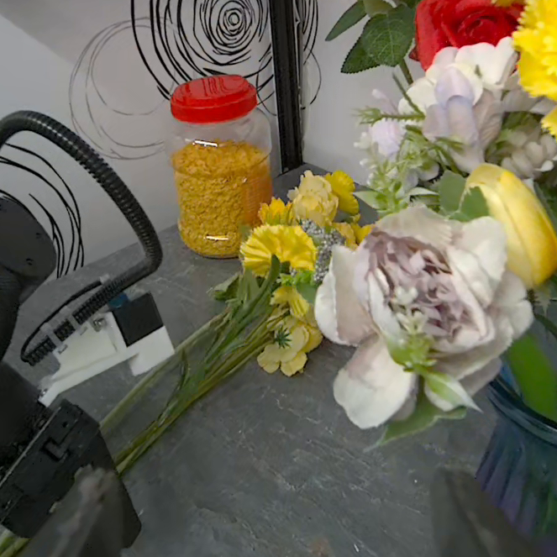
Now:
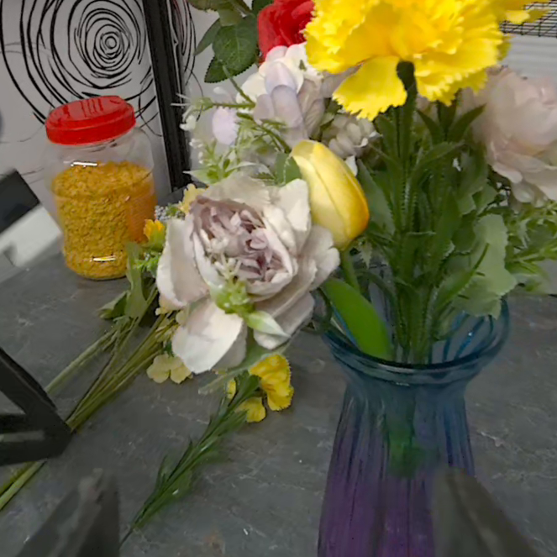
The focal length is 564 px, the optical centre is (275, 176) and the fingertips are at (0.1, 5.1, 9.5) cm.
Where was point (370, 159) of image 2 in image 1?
[548, 182]
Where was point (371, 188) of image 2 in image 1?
[556, 222]
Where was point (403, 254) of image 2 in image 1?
out of view
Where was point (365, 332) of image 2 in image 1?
[534, 385]
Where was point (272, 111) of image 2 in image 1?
[445, 125]
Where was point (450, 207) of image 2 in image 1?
out of view
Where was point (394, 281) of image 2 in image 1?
out of view
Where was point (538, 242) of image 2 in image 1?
out of view
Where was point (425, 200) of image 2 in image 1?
out of view
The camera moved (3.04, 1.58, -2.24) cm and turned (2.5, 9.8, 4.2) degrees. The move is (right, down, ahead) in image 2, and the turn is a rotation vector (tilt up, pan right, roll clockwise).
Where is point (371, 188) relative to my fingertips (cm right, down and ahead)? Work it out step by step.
Match in image 1: (556, 222)
Lens distortion: small
With the camera's turn undone = (556, 222) rotated by (-2.5, -9.8, -4.2) degrees = (448, 227)
Disparity in x = 448 - 371 = 77 px
Pixels from centre = 448 - 275 = 173 px
Depth = (focal length * move right - pixels from centre * move ahead) / disparity = (564 * 3.04 - 173 * (-2.24)) / 77 = (1714.56 - (-387.52)) / 77 = 2102.08 / 77 = 27.3 cm
Right of the camera = (x - centre x) * depth / focal length = (371 - 275) * 27.3 / 564 = 4.6 cm
Down from the camera = (y - centre y) * depth / focal length = (188 - 176) * 27.3 / 564 = 0.6 cm
Offset = (right, down, depth) - fingertips = (4.6, 0.6, 27.3) - (0.1, 5.1, 9.5) = (4.5, -4.5, 17.8) cm
Is that point where the fingertips would close? no
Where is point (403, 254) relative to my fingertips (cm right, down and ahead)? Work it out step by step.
Match in image 1: out of view, so can't triangulate
Depth: about 26.8 cm
Right of the camera: about 6.1 cm
Down from the camera: about 3.4 cm
Offset = (right, down, depth) - fingertips = (6.1, 3.4, 26.8) - (0.1, 5.1, 9.5) = (6.0, -1.7, 17.3) cm
Is that point where the fingertips would close? no
